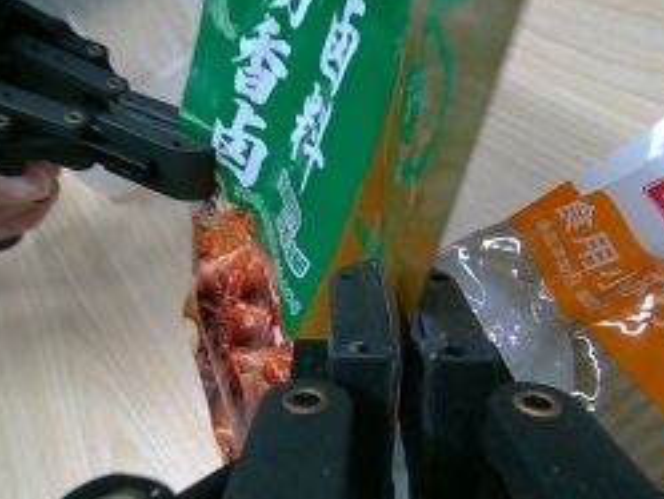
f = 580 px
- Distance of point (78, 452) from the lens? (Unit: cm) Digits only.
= 25.6
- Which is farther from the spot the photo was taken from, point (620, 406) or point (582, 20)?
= point (582, 20)
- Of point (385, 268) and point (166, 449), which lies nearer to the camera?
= point (385, 268)
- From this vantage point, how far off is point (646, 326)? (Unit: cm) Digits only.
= 16.4
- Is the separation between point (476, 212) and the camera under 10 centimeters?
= No
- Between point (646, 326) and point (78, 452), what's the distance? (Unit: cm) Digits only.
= 23.3
